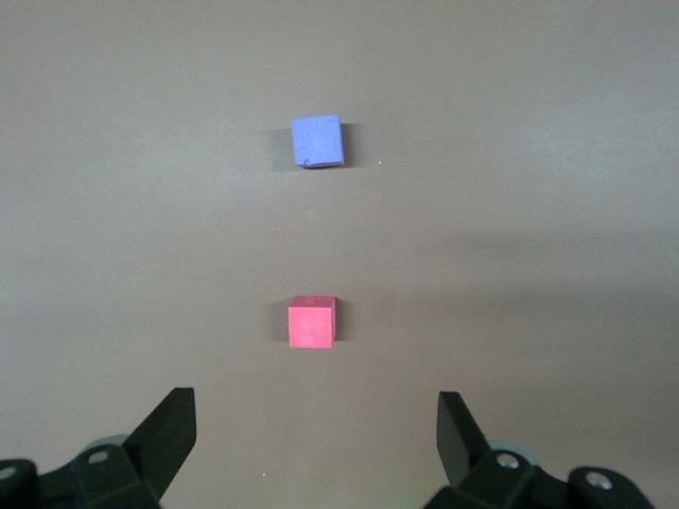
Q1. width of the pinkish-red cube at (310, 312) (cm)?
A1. ~6.3cm

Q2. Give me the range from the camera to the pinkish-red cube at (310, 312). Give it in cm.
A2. ~56.7cm

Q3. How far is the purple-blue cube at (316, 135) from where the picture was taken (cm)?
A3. ~52.8cm

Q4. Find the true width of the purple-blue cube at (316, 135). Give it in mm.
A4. ~60mm

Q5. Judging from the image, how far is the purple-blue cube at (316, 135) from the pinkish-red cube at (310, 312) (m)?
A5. ~0.236m

